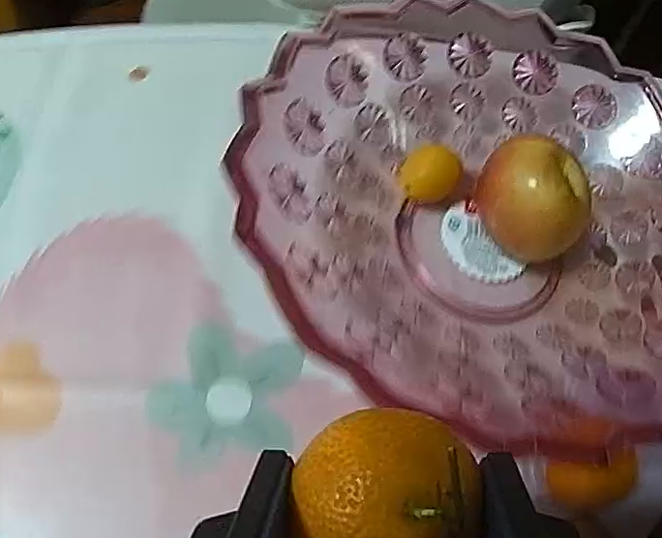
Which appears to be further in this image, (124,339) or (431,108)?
(431,108)

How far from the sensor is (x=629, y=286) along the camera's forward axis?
0.299 meters

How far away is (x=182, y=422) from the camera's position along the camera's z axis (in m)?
0.263

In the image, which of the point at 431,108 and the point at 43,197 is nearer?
the point at 43,197

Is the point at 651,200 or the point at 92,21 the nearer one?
the point at 651,200

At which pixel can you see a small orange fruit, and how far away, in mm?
[430, 172], 312 mm

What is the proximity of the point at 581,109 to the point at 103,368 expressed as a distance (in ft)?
1.017

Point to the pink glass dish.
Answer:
(362, 129)

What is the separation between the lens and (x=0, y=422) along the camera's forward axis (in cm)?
25.1

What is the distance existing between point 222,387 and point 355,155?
141 mm

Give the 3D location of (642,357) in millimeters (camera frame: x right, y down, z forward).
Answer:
(152, 41, 261)

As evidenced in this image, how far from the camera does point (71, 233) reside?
30.3cm

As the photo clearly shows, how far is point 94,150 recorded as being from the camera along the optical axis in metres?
0.330

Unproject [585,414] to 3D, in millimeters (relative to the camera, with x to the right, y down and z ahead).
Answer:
(107, 61, 231)

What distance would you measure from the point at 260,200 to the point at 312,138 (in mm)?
63

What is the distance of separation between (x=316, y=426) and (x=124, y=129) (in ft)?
0.685

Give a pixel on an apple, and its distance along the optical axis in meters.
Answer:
(531, 196), 0.281 meters

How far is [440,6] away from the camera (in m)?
0.324

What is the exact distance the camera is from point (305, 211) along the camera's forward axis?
0.918 ft

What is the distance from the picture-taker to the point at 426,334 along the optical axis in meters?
0.281
